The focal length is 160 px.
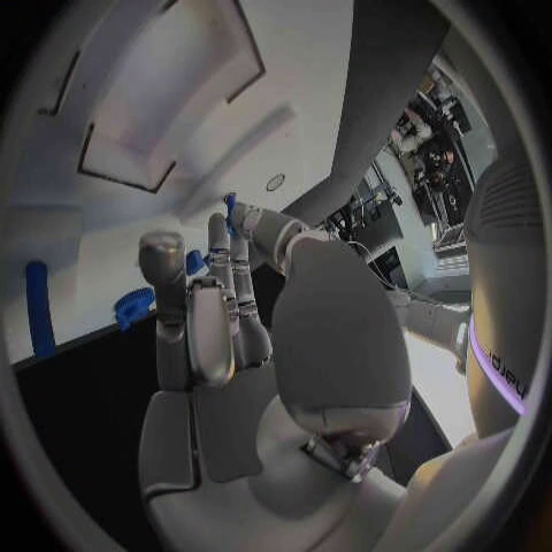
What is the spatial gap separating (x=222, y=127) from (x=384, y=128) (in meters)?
0.250

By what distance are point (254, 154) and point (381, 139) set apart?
0.253m

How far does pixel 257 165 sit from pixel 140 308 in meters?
0.213

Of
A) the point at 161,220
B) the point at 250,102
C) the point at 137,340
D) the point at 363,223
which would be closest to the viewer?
the point at 250,102

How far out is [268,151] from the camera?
10.7 centimetres

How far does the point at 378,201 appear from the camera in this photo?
1220 mm

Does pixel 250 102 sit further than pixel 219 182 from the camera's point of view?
No

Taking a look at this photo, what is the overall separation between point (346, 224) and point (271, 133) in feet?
2.754

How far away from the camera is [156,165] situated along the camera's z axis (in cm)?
5.0

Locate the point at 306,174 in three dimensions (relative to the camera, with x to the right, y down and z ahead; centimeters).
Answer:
(4.4, -10.4, 17.9)

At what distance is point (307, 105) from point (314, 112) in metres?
0.012

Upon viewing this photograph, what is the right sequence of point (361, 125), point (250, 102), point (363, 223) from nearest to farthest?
1. point (250, 102)
2. point (361, 125)
3. point (363, 223)

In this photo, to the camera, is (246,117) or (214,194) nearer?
(246,117)

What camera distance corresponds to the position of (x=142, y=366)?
9.81 inches

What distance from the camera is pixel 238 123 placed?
0.237 ft

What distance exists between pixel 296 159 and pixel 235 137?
0.079 m

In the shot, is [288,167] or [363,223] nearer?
[288,167]

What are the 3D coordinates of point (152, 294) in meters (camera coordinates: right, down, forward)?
(-0.172, 0.022, 0.184)

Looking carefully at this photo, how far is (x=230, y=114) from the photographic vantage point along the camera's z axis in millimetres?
64

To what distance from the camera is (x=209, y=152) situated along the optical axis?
7.8 centimetres

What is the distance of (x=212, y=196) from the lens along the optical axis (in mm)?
113

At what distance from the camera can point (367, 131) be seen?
6.06 inches

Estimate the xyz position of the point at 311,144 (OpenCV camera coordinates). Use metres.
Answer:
(0.038, -0.102, 0.127)
